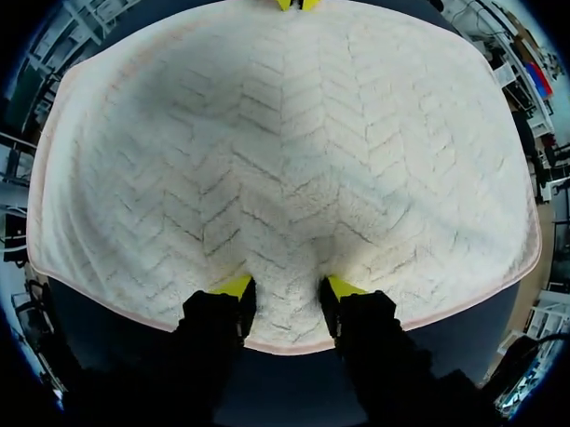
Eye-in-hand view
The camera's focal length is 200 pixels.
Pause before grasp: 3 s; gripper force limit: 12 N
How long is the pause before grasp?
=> The pause before grasp is 3 s.
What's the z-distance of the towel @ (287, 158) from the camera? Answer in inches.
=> 4.3 in
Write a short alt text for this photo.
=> Grippers with yellow tips reach over a pale textured cloth spread on a dark surface.
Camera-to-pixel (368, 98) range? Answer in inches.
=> 4.4 in
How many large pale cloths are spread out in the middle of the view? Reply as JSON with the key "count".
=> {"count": 1}
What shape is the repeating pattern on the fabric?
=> The pattern is made of zigzag chevrons, like a herringbone.
